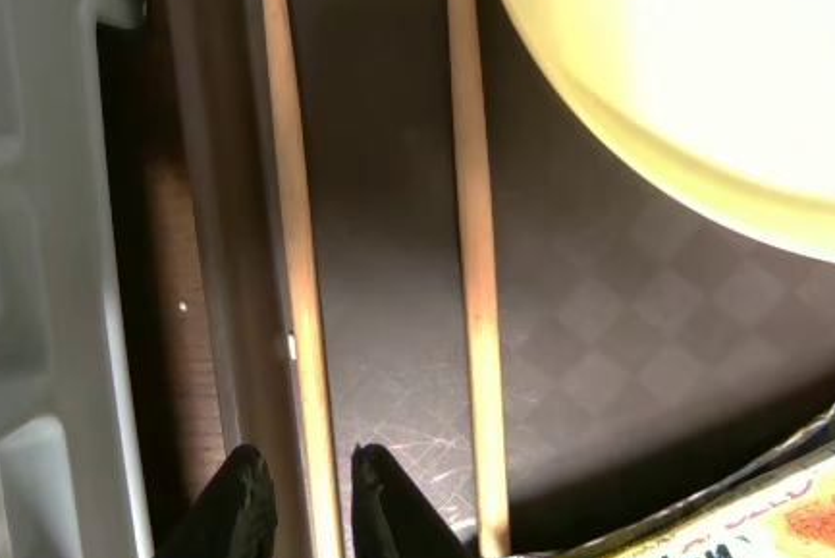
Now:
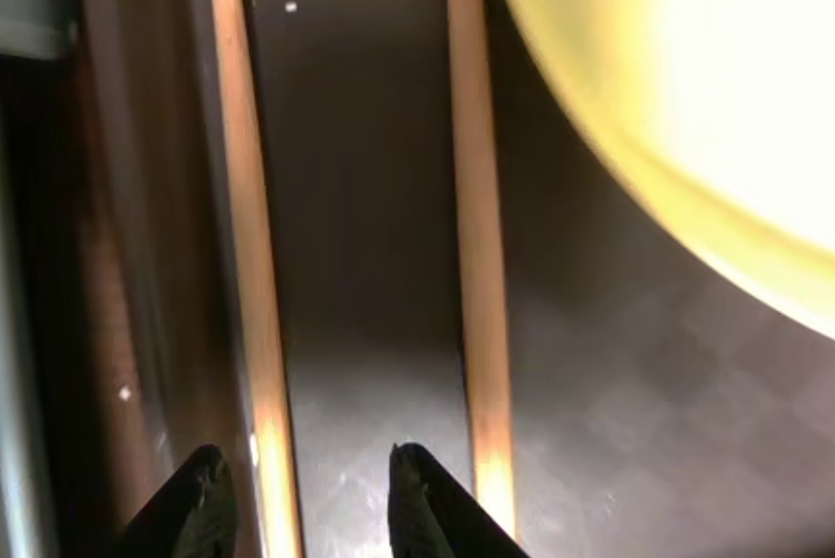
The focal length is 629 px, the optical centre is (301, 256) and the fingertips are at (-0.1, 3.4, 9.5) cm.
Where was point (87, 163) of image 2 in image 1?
[157, 115]
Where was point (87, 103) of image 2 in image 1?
[163, 67]
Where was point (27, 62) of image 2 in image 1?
[115, 30]
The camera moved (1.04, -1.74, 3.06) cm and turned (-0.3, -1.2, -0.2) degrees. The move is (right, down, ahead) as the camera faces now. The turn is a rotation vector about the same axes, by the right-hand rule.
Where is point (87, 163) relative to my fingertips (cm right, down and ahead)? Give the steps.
Match in image 1: (157, 115)
Lens distortion: small
With the camera's turn undone = (157, 115) rotated by (0.3, 1.2, 0.2) degrees = (171, 112)
Parallax in x = 171 - 87 = 84 px
Pixels from centre = 171 - 301 = -130 px
Depth = (focal length × move right - pixels from centre × move ahead) / parallax = (629 × 1.04 - (-130) × 3.06) / 84 = (654.16 - (-397.8)) / 84 = 1051.96 / 84 = 12.5 cm
Right of the camera = (x - centre x) × depth / focal length = (87 - 301) × 12.5 / 629 = -4.3 cm
Down from the camera = (y - centre y) × depth / focal length = (163 - 256) × 12.5 / 629 = -1.8 cm
Offset = (right, down, depth) - fingertips = (-4.3, -1.8, 12.5) - (-0.1, 3.4, 9.5) = (-4.2, -5.2, 3.0) cm
If I closed now, would that point be between the fingertips? no
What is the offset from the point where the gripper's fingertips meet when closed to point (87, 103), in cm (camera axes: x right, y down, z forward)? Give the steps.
Match in image 1: (163, 67)
Lens distortion: small
With the camera's turn undone = (163, 67) rotated by (0.3, 1.2, 0.2) degrees = (177, 64)
Parallax in x = 177 - 87 = 90 px
Pixels from centre = 177 - 301 = -124 px
Depth = (focal length × move right - pixels from centre × move ahead) / parallax = (629 × 1.04 - (-124) × 3.06) / 90 = (654.16 - (-379.44)) / 90 = 1033.6 / 90 = 11.5 cm
Right of the camera = (x - centre x) × depth / focal length = (87 - 301) × 11.5 / 629 = -3.9 cm
Down from the camera = (y - centre y) × depth / focal length = (103 - 256) × 11.5 / 629 = -2.8 cm
Offset = (right, down, depth) - fingertips = (-3.9, -2.8, 11.5) - (-0.1, 3.4, 9.5) = (-3.8, -6.2, 2.0) cm
If I closed now, would that point be between the fingertips? no
